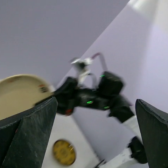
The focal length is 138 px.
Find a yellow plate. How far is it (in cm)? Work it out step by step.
Location: (64, 152)
Edge pixels: (54, 143), (73, 162)
Size in pixels = √((73 - 54)² + (162 - 143)²) = 27 px
Actual size ≈ 14.9 cm
Distance = focal length · actual size / size in pixels = 138 · 14.9 / 27 = 76.2 cm
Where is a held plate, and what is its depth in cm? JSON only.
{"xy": [14, 96], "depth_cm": 32.1}
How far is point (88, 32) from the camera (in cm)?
96.0
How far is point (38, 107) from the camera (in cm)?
11.4
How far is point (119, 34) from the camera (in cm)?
99.4
